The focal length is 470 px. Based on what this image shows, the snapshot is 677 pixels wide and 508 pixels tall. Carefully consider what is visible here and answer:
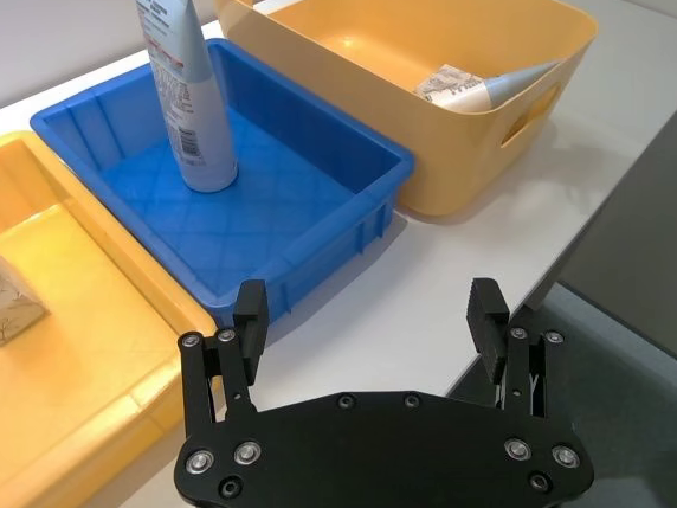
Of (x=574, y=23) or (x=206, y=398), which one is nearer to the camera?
(x=206, y=398)

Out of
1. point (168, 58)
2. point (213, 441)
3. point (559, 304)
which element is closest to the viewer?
point (213, 441)

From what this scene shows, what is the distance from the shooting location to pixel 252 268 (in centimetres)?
36.3

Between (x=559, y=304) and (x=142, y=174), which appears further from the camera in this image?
(x=559, y=304)

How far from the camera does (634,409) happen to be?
1177mm

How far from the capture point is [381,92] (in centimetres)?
32.3

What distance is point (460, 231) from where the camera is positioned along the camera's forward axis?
0.405 meters

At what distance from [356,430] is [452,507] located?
2.9 cm

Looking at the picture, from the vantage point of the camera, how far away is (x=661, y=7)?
665mm

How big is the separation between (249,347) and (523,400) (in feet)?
0.292

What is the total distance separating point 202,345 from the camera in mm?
159

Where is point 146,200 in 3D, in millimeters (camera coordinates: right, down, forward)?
(-164, -46, 400)

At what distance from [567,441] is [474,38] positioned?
44.3 centimetres

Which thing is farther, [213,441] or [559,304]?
[559,304]

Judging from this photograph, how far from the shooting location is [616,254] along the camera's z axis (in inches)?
41.26

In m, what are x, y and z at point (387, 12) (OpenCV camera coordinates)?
(0.055, -0.268, 0.507)

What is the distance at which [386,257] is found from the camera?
1.246 ft

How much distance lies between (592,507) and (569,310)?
1.680 feet

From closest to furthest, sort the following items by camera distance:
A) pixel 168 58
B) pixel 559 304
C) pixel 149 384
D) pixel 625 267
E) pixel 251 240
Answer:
1. pixel 149 384
2. pixel 168 58
3. pixel 251 240
4. pixel 625 267
5. pixel 559 304

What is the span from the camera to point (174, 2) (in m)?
0.267

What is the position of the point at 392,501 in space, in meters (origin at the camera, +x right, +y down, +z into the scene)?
(0.012, 0.055, 0.104)

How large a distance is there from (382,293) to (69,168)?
9.54 inches

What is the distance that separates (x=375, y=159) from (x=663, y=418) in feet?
4.090
